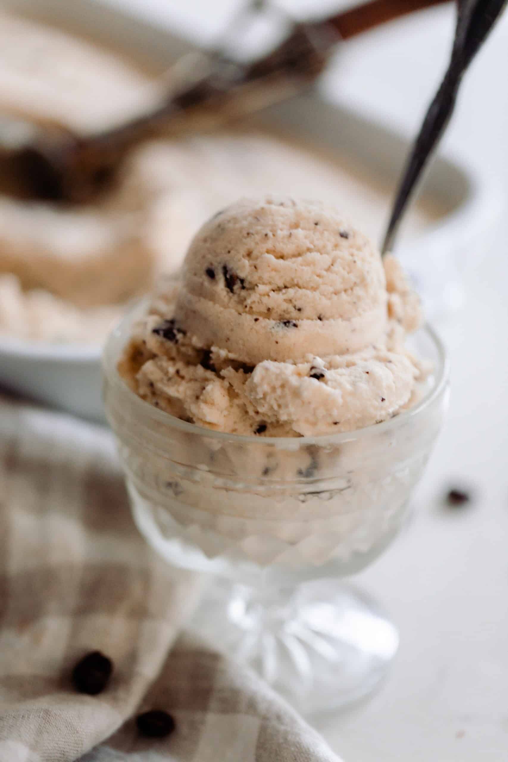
Q1. Could you estimate how far the chocolate chip at x=92, y=674 is from the camera (cm)? Tell me briefly.
A1. 30 cm, roughly.

Q2. Could you estimate how far the pedestal glass dish at x=280, y=529 is from the camera (cm)? Tell me briefly.
A2. 28 cm, roughly.

Q3. Could you estimate how far the spot at pixel x=493, y=366 is from the camera (cm)? Tell me briefly.
A3. 45 cm, roughly.

Q4. Could you estimate how far the spot at pixel x=403, y=580 is from the camera (cm)? Tell me briefly.
A4. 35 cm, roughly.

Q5. Could you estimate how far the glass dish base at x=301, y=638 is from the camera (cm)? Tell me briefly.
A5. 34 cm, roughly.

Q6. Could you estimate how far the glass ice cream dish at x=278, y=438 is from the camera (cm)? Tell me briefly.
A6. 27 cm, roughly.

